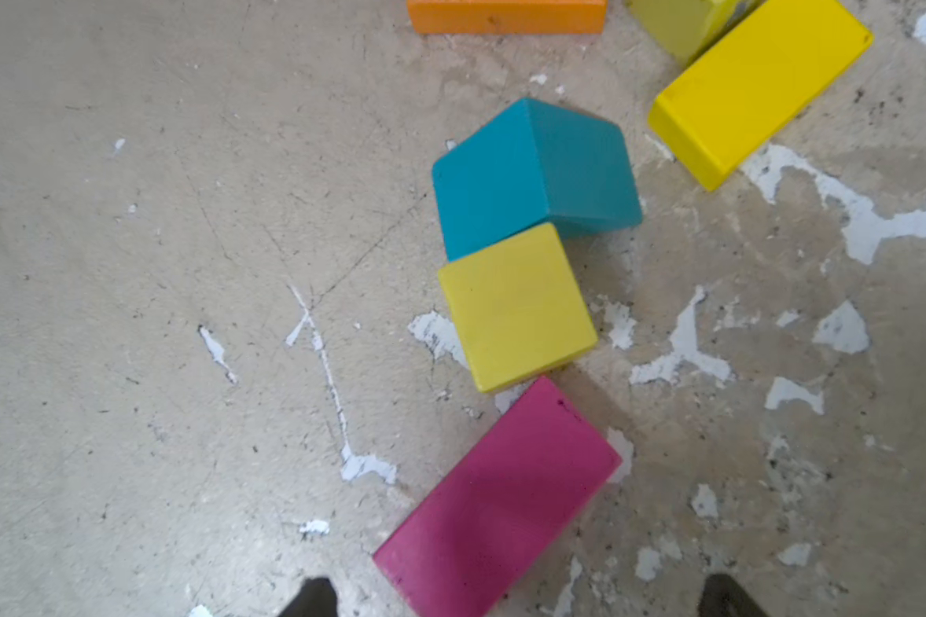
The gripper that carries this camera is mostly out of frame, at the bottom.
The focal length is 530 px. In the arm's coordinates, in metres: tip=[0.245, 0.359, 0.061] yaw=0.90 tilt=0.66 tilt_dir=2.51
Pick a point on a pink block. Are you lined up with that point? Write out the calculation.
Pink block: pixel (515, 491)
Where the gripper would land if lowered vertically: (515, 558)
Offset right in the image ≈ 0.000 m
Offset up in the image ≈ 0.014 m
Image right, in the arm's axes = (cos(yaw), sin(yaw)) = (cos(0.90), sin(0.90)) = (0.622, 0.783)
Image up, in the arm's axes = (-sin(yaw), cos(yaw)) = (-0.783, 0.622)
Move = offset right × image right + offset up × image up = 0.000 × (0.622, 0.783) + 0.014 × (-0.783, 0.622) = (-0.011, 0.009) m
Goal = tip + move = (0.245, 0.359) + (-0.011, 0.009) = (0.234, 0.368) m
Length of the move = √((-0.011)² + 0.009²) = 0.014 m
Lined up (within 0.02 m)? 0.014 < 0.02, so yes
